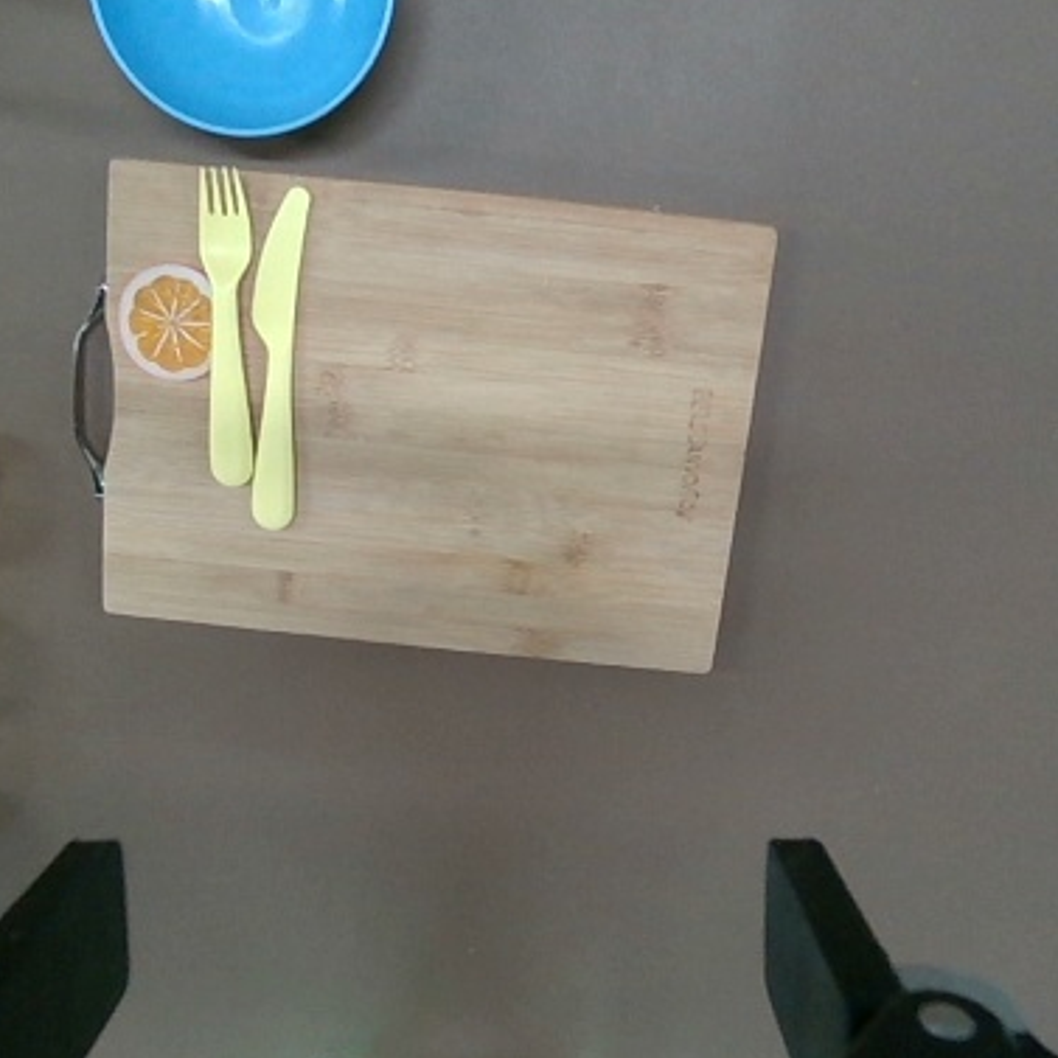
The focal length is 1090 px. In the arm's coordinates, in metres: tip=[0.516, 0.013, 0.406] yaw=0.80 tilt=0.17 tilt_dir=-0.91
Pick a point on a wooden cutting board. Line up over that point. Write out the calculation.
Wooden cutting board: pixel (529, 371)
Where the gripper would land: (514, 372)
Offset right in the picture ~ 0.007 m
Offset up in the picture ~ 0.000 m
Picture right, in the arm's axes = (cos(yaw), sin(yaw)) = (cos(0.80), sin(0.80)) = (0.697, 0.717)
Picture up, in the arm's axes = (-sin(yaw), cos(yaw)) = (-0.717, 0.697)
Move = offset right * picture right + offset up * picture up = 0.007 * (0.697, 0.717) + 0.000 * (-0.717, 0.697) = (0.005, 0.005) m
Target = tip + move = (0.516, 0.013) + (0.005, 0.005) = (0.521, 0.018) m
Length of the move = sqrt(0.005**2 + 0.005**2) = 0.007 m
Lined up before the move (within 0.02 m)? 0.007 < 0.02, so yes
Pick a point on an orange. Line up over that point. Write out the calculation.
Orange: pixel (166, 335)
Where the gripper would land: (514, 372)
Offset right in the picture ~ -0.172 m
Offset up in the picture ~ 0.024 m
Picture right, in the arm's axes = (cos(yaw), sin(yaw)) = (cos(0.80), sin(0.80)) = (0.697, 0.717)
Picture up, in the arm's axes = (-sin(yaw), cos(yaw)) = (-0.717, 0.697)
Move = offset right * picture right + offset up * picture up = -0.172 * (0.697, 0.717) + 0.024 * (-0.717, 0.697) = (-0.137, -0.107) m
Target = tip + move = (0.516, 0.013) + (-0.137, -0.107) = (0.379, -0.094) m
Length of the move = sqrt((-0.137)**2 + (-0.107)**2) = 0.174 m
Lined up before the move (within 0.02 m)? 0.174 >= 0.02, so no
